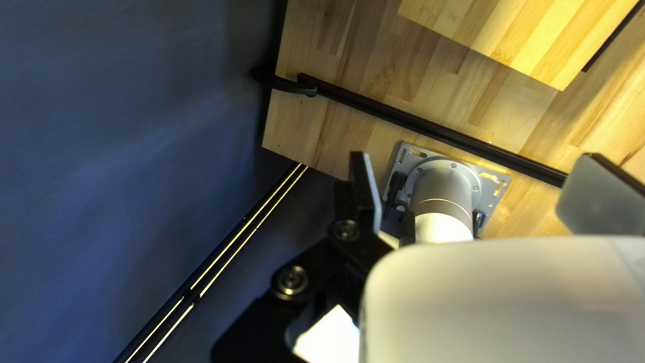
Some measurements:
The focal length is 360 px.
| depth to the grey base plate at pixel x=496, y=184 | 23.0 in |
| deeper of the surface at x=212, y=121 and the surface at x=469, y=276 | the surface at x=212, y=121 |
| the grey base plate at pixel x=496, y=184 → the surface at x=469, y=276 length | 22.8 in |
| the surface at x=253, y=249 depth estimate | 32.3 in |
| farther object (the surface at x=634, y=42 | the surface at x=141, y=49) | the surface at x=634, y=42 |
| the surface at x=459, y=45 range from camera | 20.1 in |
